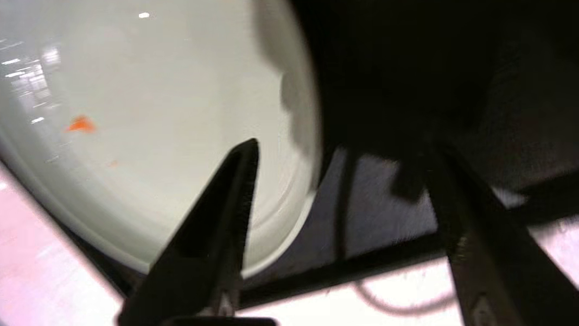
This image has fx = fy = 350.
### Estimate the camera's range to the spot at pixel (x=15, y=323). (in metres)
0.445 metres

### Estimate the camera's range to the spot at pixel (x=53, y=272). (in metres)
0.334 metres

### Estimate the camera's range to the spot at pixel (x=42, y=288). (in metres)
0.363 metres

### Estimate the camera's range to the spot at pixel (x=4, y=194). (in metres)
0.307 metres

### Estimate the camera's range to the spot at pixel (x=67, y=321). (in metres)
0.371 metres

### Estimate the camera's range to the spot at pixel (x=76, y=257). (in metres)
0.302 metres

